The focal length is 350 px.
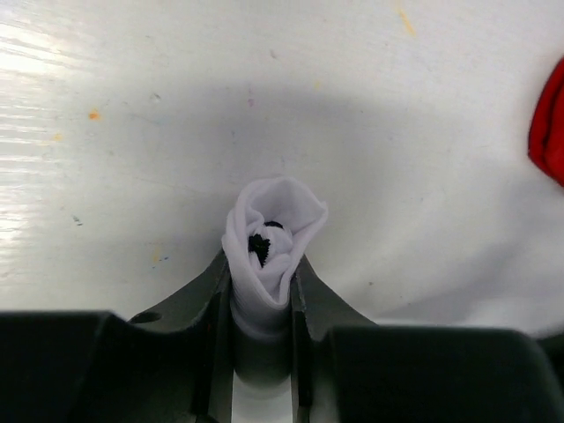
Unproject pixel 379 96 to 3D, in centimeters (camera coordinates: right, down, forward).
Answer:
(4.8, -5.7, 16.6)

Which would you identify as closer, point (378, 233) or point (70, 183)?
point (70, 183)

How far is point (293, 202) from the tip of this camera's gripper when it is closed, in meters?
0.025

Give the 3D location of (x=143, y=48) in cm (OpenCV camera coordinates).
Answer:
(-4.8, -5.8, 11.9)

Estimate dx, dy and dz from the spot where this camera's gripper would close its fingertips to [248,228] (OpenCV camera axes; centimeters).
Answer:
(-0.6, -1.2, -2.6)

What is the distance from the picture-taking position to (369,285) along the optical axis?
19.9cm

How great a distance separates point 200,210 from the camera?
14.4 centimetres

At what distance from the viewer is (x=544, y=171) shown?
0.240 meters

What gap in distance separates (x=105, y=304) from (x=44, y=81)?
3.30 inches

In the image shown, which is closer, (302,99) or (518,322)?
(302,99)

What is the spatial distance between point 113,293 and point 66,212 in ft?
0.122

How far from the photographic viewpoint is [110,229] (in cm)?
13.1

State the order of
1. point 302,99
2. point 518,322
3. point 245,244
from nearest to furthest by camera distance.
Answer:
point 245,244 → point 302,99 → point 518,322

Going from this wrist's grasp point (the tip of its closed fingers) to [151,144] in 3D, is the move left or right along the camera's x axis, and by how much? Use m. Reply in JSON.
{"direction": "left", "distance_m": 0.042}

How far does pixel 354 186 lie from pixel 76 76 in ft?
0.413

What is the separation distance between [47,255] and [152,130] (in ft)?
0.193

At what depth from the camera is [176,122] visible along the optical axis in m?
0.130

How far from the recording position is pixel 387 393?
30 mm

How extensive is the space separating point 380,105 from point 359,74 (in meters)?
0.019

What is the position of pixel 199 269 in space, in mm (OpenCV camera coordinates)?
(-35, 24, 151)

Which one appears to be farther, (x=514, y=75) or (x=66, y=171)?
(x=514, y=75)

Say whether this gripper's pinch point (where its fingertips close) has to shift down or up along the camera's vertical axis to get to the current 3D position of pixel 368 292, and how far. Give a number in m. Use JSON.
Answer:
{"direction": "down", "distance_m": 0.028}

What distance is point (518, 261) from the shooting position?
26.2cm

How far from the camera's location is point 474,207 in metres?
0.220

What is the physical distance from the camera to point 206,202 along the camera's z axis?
0.144 m

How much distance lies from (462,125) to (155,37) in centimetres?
16.6

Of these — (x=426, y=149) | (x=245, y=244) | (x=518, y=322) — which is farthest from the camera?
(x=518, y=322)
